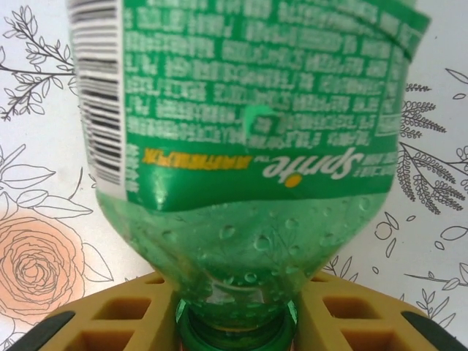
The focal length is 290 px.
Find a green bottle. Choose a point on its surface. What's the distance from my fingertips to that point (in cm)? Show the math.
Where the fingertips would meet: pixel (236, 279), depth ≈ 9.4 cm
Green bottle: pixel (241, 118), depth ≈ 4.7 cm
Ahead = object depth − fingertip depth = 4.7 − 9.4 = -4.7 cm
Right of the fingertips ≈ 0.1 cm
Down from the fingertips ≈ -4.3 cm
Distance = √(ahead² + right² + down²) = √((-4.7)² + 0.1² + (-4.3)²) = 6.4 cm
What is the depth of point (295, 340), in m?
0.074
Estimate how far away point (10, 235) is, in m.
0.097
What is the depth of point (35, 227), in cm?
9.6
